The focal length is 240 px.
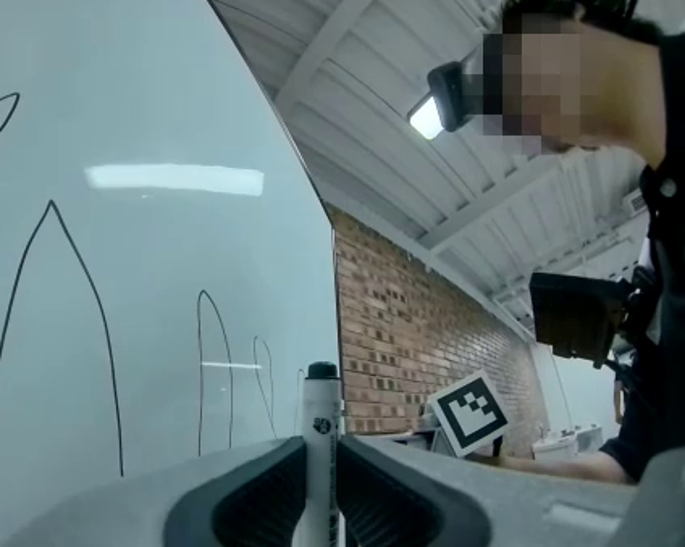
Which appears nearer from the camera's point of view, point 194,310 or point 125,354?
point 125,354

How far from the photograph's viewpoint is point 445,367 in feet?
5.14

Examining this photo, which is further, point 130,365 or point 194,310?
point 194,310

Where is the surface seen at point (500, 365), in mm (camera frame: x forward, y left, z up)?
(2316, -1757, -938)

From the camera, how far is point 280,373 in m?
0.23

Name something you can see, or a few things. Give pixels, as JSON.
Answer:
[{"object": "white marker", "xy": [319, 494]}]

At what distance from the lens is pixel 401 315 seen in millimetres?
1504

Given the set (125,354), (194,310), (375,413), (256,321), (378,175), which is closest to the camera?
(125,354)

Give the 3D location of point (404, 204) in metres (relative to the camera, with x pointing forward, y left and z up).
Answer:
(2.132, -0.538, 0.612)

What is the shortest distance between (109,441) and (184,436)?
0.05m

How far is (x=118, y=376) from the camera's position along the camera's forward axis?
0.08m

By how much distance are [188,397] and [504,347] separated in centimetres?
344.1

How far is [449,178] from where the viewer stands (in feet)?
6.40

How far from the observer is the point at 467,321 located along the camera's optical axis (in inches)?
86.10

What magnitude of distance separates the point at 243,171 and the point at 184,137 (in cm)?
9.1

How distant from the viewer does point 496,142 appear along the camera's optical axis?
169.5 centimetres

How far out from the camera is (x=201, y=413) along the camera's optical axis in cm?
12.0

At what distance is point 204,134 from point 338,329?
40.8cm
